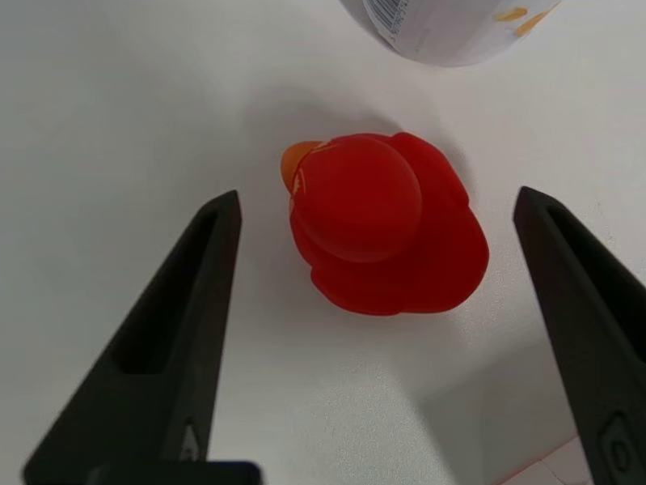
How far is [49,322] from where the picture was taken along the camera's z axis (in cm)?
14.9

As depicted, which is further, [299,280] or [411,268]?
[299,280]

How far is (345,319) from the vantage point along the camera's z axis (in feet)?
0.490

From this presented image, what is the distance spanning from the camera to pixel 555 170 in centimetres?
14.9

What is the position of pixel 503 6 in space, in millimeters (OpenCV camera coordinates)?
(36, -47, 101)

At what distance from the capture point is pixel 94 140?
149mm

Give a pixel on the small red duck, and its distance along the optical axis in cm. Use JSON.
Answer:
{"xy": [385, 226], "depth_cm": 11.2}

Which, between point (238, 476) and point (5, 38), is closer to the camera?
point (238, 476)

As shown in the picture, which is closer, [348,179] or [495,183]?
[348,179]

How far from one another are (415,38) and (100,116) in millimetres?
90

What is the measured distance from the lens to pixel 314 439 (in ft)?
0.491

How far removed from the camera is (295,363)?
149 millimetres

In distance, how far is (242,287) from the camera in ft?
0.490

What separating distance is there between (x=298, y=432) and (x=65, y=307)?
75 mm

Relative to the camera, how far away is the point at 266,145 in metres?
0.149

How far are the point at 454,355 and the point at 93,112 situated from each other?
12.4cm

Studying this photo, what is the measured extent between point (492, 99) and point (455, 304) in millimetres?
62

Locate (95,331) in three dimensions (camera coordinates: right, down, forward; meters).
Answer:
(-0.064, 0.025, 0.149)
